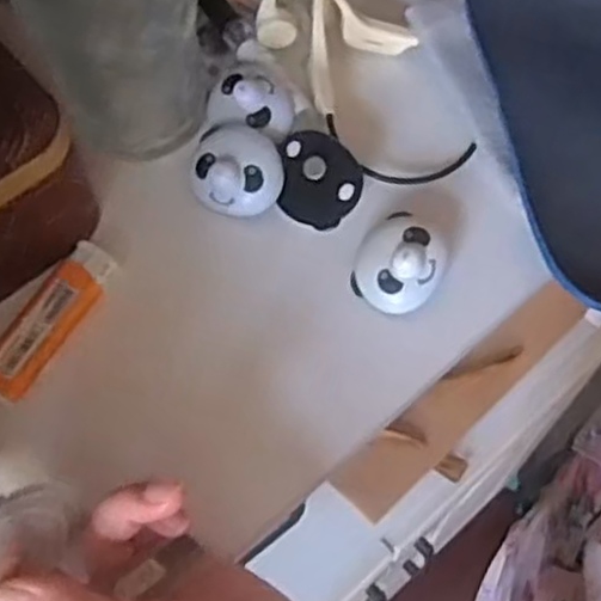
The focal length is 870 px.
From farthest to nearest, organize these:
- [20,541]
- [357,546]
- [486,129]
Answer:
[357,546] → [486,129] → [20,541]

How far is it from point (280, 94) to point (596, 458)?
0.228m

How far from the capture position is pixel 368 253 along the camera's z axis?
0.405m

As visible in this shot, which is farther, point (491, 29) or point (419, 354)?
point (491, 29)

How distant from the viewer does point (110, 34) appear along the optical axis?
1.171 ft

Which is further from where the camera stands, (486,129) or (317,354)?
(486,129)

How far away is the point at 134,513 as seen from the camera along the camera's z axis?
30.6 centimetres

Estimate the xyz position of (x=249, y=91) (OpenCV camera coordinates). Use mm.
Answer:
(-24, -100, 429)

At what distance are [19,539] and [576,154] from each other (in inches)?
12.03

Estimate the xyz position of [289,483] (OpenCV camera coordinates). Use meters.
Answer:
(-0.005, 0.079, 0.375)

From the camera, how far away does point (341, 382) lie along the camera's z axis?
0.393 metres

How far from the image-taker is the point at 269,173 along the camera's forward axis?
0.417 metres

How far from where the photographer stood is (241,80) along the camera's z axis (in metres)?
0.437

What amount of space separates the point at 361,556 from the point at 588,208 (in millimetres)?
418

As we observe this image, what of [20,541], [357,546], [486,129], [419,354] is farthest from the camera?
[357,546]

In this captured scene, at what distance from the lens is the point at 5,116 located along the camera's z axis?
0.352 m

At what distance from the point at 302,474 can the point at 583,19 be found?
0.277 meters

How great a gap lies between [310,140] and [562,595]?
0.802ft

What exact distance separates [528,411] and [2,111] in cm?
56.7

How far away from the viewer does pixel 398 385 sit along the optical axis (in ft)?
1.288

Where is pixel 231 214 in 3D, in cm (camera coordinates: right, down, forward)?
(-3.3, -4.1, 42.4)

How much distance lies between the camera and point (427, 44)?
1.470ft

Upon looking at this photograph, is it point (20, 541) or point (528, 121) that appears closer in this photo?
point (20, 541)
